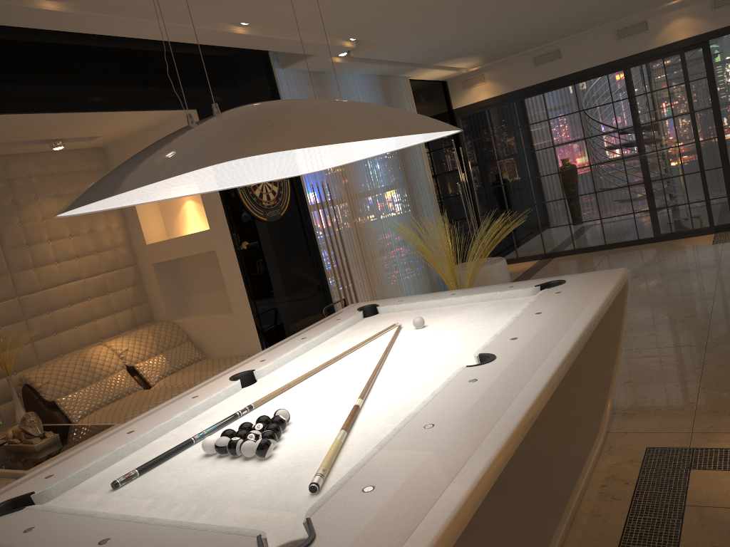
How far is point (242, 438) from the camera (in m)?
1.970
